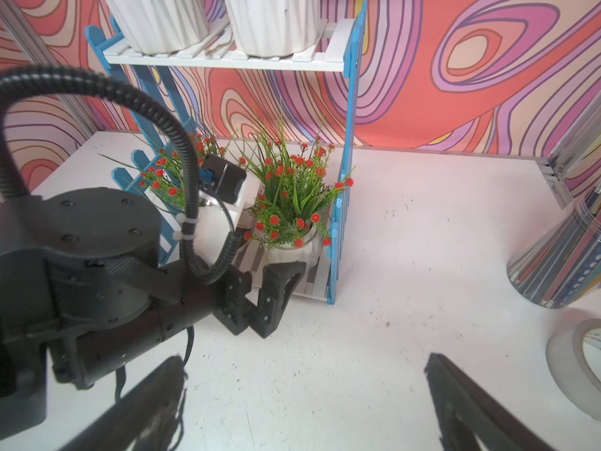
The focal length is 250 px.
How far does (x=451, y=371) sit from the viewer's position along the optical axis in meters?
0.082

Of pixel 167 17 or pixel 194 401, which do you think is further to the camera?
pixel 194 401

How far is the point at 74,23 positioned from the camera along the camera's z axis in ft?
1.929

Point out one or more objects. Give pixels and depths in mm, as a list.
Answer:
- red plant [169, 175]: 397 mm

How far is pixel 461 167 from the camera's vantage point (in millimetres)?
543

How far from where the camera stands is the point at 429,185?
0.519 metres

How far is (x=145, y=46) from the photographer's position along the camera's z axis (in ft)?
0.894

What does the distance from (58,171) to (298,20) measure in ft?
2.282

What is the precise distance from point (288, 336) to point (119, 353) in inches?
8.85

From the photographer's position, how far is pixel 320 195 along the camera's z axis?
12.57 inches

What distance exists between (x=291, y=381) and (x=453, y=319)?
245 mm

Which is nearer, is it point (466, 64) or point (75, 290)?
point (75, 290)

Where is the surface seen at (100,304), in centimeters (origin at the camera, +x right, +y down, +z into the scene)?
(-11.5, 4.3, 15.2)

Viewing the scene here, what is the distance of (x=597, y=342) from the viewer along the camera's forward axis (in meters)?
0.306

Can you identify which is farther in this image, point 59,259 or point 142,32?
point 142,32

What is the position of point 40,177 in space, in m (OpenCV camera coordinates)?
(-0.656, -0.113, 0.667)

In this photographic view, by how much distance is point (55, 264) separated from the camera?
0.132 metres

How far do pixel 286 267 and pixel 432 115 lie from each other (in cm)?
50.3
